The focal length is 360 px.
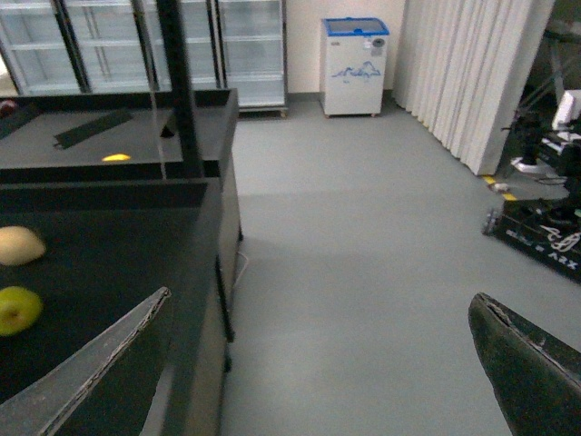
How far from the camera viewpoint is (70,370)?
0.068m

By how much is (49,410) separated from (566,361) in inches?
3.77

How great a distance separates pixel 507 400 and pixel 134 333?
0.087 meters

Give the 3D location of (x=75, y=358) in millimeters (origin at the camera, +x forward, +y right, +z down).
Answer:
(71, -43, 27)

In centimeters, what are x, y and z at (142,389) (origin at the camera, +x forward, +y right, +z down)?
(8.3, -3.4, 3.9)

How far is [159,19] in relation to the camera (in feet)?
2.477

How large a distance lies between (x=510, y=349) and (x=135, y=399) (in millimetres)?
86

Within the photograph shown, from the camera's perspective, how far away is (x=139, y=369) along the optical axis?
0.081m

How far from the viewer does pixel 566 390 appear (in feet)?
0.224

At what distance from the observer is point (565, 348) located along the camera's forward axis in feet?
0.245

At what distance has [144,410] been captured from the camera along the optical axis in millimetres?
85

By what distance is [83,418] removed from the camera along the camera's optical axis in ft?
0.211

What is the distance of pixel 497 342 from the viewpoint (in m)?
0.087

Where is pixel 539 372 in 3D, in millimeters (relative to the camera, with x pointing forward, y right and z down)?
(75, 52, 31)

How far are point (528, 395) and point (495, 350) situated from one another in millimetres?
12

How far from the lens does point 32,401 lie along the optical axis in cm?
6.2
